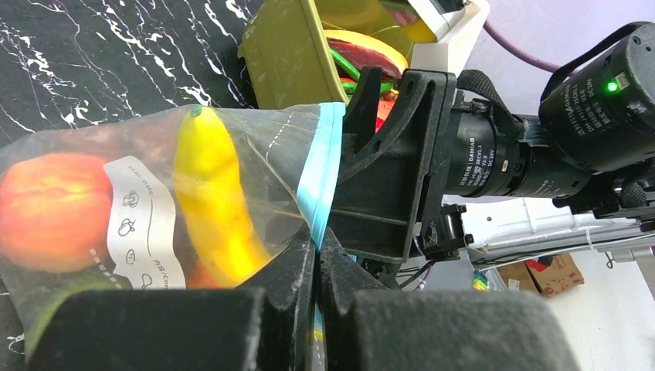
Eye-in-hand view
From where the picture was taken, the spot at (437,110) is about 6 in away.
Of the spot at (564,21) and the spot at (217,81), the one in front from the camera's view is the spot at (217,81).
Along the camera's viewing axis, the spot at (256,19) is 17 in out.
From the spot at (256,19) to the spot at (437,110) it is 14 in.
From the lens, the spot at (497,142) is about 8 in away.
